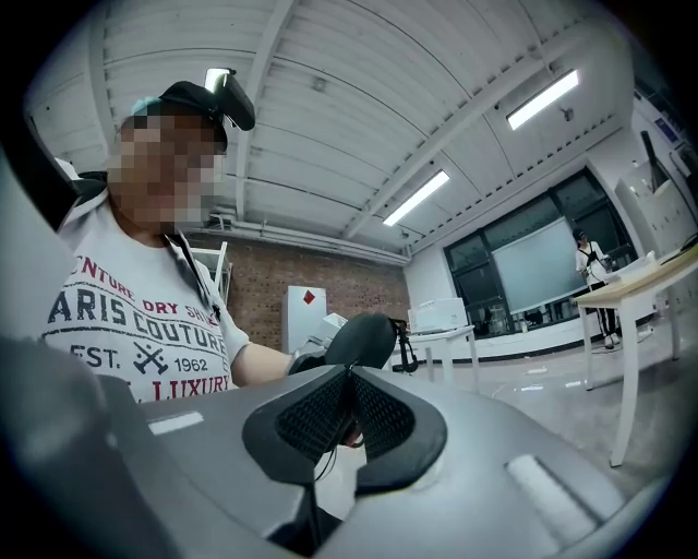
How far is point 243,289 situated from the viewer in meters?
2.412

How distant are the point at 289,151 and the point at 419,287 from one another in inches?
149.13

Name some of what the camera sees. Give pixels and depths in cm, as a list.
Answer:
- case [360, 342]: 12.3 cm

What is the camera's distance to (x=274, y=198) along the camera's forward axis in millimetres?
2347

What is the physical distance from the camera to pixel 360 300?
132.99 inches

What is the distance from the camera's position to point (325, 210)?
2.736 metres

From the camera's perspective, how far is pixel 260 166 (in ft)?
5.948

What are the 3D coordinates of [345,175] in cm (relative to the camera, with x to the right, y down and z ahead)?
(-5.7, -150.9, 212.5)

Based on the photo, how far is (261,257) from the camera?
2708 mm

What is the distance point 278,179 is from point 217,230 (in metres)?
1.438

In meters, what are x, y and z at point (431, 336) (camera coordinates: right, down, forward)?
(0.592, 0.405, 1.084)

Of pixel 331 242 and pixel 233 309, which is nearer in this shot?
pixel 233 309

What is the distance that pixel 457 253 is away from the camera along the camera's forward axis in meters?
3.280

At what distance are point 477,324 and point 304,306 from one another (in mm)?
3244

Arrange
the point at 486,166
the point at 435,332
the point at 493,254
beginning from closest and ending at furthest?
the point at 435,332
the point at 486,166
the point at 493,254

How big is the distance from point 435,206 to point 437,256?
1223 mm

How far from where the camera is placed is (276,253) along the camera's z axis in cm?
286.0

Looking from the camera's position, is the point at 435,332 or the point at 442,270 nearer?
the point at 435,332
